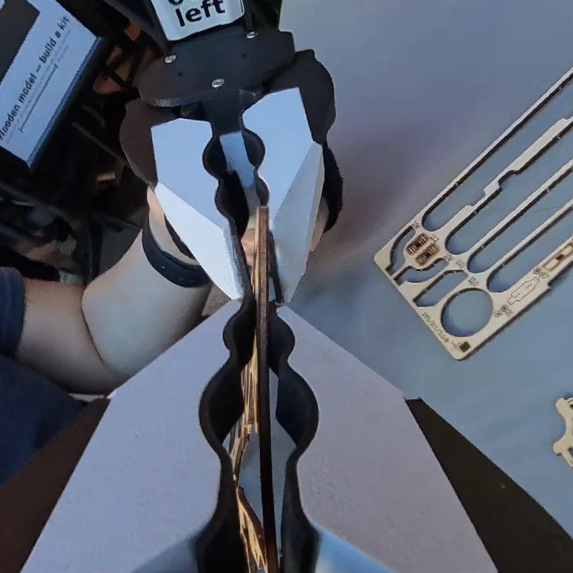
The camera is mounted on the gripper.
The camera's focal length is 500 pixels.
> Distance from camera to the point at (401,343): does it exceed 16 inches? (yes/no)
no
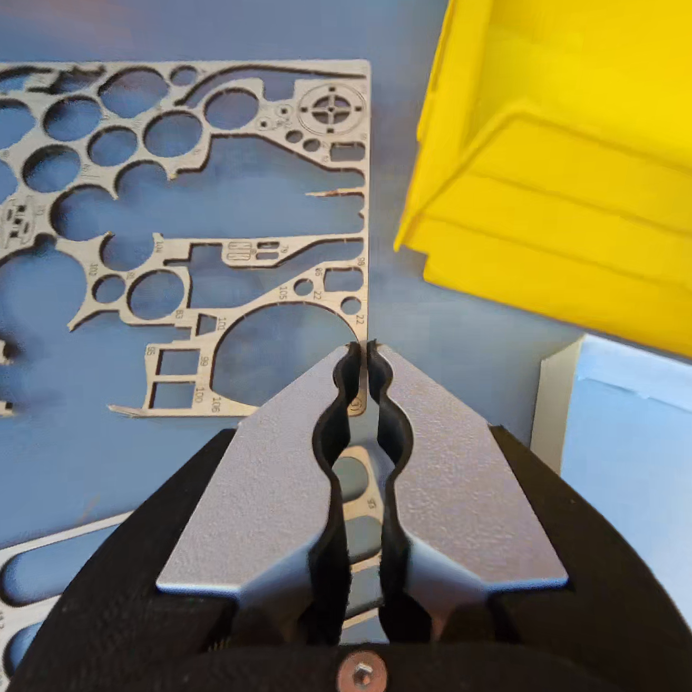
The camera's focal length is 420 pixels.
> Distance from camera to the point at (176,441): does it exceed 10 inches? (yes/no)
no
